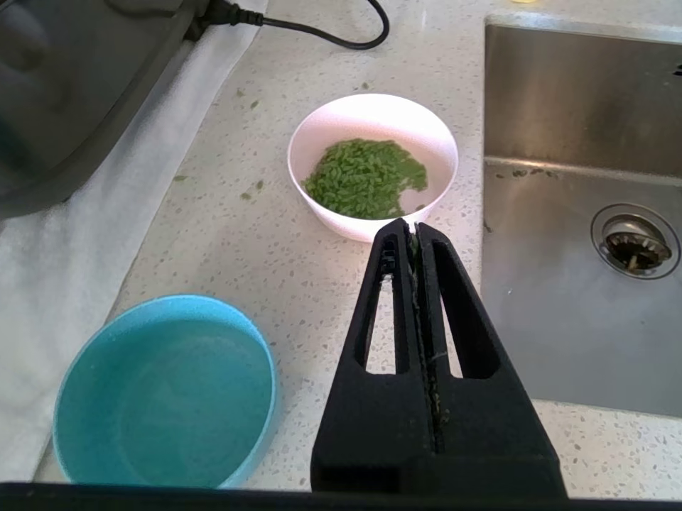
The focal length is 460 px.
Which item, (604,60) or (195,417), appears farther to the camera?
(604,60)

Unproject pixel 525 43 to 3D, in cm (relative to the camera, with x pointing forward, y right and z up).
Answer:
(42.2, 17.5, 20.1)

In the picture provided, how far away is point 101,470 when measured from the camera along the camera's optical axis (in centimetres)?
24.3

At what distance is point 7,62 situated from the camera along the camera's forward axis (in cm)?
22.0

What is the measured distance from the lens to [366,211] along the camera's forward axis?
326 mm

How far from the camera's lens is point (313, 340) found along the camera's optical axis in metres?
0.29

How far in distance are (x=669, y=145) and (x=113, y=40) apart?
523mm

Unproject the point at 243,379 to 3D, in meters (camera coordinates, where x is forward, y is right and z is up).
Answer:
(0.275, -0.057, -0.074)

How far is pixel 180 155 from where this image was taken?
366 millimetres

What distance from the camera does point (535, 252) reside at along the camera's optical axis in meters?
0.47

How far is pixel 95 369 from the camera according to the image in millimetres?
261

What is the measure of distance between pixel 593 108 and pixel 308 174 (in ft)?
1.06

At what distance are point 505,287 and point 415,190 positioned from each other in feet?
0.59

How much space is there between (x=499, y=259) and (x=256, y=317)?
10.94 inches

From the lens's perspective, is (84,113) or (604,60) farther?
(604,60)

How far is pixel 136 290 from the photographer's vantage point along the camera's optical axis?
1.033ft

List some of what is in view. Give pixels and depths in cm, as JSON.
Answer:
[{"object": "sink", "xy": [651, 235], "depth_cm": 46.9}, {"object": "blue bowl", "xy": [164, 393], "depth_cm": 27.7}]
